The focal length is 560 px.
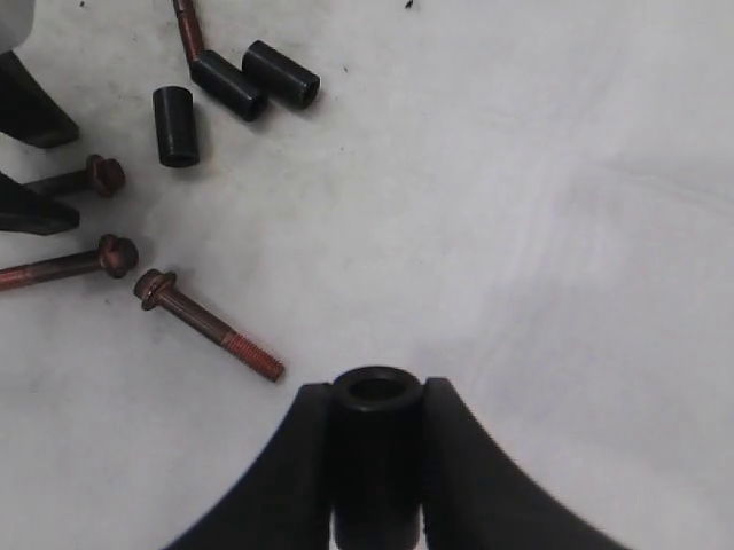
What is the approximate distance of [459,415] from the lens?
3.86 inches

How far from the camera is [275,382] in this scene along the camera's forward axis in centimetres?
25.4

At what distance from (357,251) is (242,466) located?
0.108m

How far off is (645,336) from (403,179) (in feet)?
0.423

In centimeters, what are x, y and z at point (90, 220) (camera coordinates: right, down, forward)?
(-13.1, -1.4, 26.5)

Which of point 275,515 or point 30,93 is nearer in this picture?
point 275,515

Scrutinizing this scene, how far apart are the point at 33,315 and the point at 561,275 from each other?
0.791 feet

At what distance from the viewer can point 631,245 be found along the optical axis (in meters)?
0.256

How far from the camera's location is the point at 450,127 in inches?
10.46

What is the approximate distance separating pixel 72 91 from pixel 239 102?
0.082 meters

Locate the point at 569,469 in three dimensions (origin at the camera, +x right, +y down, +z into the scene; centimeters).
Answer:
(8.6, 9.5, 24.6)

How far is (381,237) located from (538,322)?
81 millimetres

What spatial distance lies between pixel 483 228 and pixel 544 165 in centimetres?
4.1

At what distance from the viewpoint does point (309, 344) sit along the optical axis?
0.256 metres

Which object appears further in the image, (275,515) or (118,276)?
(118,276)

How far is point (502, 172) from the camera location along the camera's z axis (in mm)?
263

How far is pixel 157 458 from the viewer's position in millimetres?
250

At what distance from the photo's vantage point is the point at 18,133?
0.250 meters

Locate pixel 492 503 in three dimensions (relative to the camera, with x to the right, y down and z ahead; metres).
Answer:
(0.016, 0.033, 0.074)

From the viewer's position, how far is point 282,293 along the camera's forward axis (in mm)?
259
